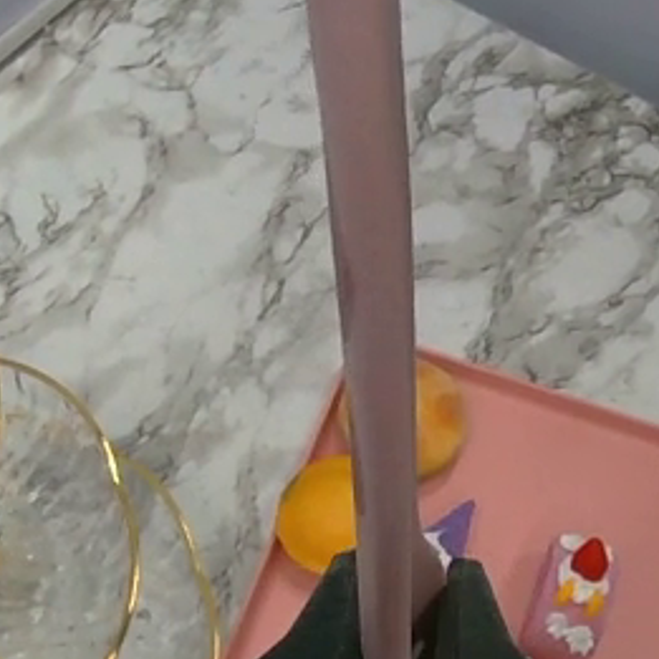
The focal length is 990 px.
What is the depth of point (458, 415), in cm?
51.4
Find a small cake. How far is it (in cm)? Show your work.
Position in the image: (561, 632)
Edges: (536, 594), (605, 618)
Span in the image = √((605 − 536)² + (618 − 594)²) = 73 px
True span ≈ 3.4 cm
Distance from the camera = focal length × true span ÷ span in the image = 990 × 3.4 ÷ 73 = 46.1 cm
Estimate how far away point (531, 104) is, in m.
0.65
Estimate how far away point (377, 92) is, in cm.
6.7
